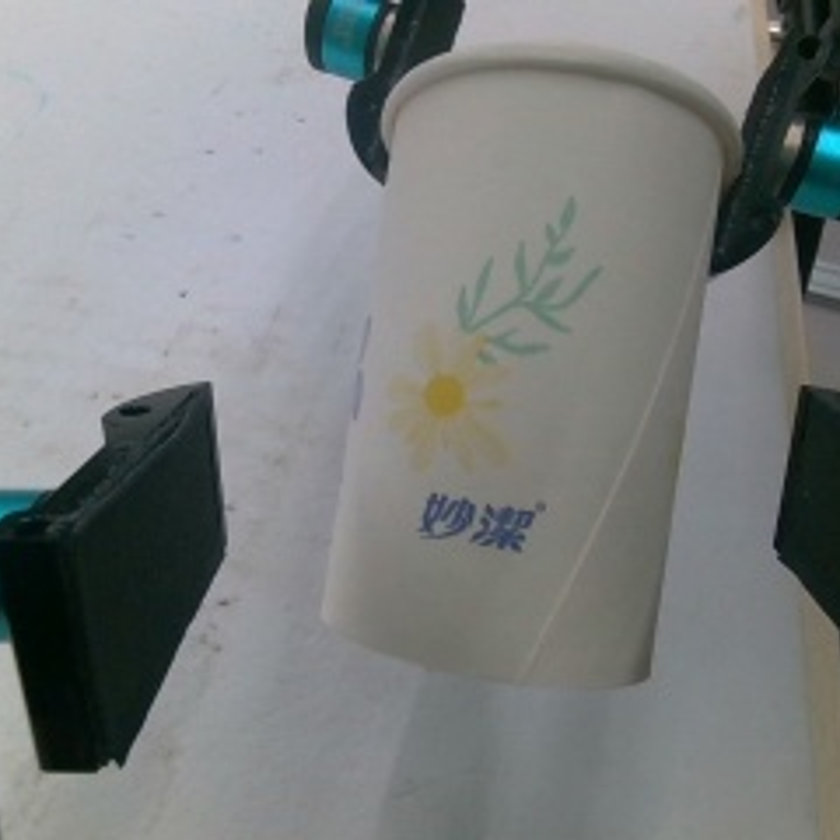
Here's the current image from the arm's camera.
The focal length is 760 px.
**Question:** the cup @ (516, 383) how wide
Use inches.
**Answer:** ~1.8 in

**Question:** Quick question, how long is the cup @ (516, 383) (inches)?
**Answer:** ~3.2 in

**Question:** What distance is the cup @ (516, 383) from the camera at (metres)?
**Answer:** ~0.100 m

